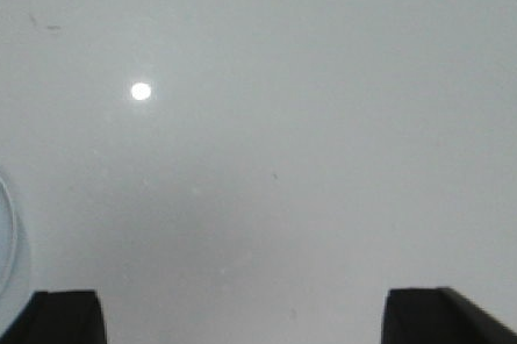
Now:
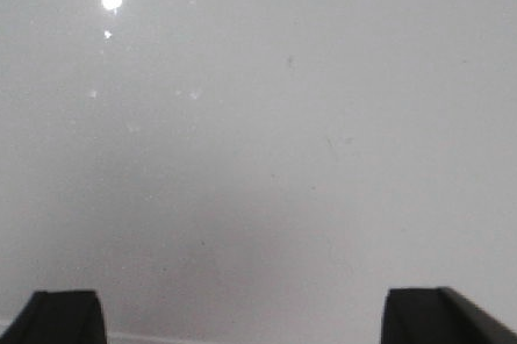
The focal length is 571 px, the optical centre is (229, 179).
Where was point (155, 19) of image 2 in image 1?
[184, 274]
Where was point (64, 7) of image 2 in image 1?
[110, 259]
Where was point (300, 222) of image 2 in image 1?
out of view
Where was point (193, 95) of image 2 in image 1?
out of view
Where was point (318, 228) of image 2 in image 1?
out of view
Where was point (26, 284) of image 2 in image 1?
out of view
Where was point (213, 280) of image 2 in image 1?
out of view
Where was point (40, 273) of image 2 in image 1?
out of view
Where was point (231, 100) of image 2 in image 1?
out of view
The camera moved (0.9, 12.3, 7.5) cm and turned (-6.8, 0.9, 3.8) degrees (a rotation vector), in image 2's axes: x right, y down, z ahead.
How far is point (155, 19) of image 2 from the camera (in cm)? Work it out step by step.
In image 1: (184, 274)
Lens distortion: small
Without the rotation = (184, 274) rotated by (6.8, -0.9, -3.8) degrees = (180, 209)
Disparity in y = 209 - 19 = 190 px
Pixels from centre = 209 - 179 = 30 px
Depth = (focal length · move down - pixels from centre · move ahead) / disparity = (571 · 12.3 - 30 · 7.5) / 190 = (7023.3 - 225) / 190 = 6798.3 / 190 = 35.8 cm
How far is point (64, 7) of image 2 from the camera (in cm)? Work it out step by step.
In image 1: (110, 259)
Lens distortion: small
Without the rotation = (110, 259) rotated by (6.8, -0.9, -3.8) degrees = (105, 199)
Disparity in y = 199 - 7 = 192 px
Pixels from centre = 199 - 179 = 20 px
Depth = (focal length · move down - pixels from centre · move ahead) / disparity = (571 · 12.3 - 20 · 7.5) / 192 = (7023.3 - 150) / 192 = 6873.3 / 192 = 35.8 cm
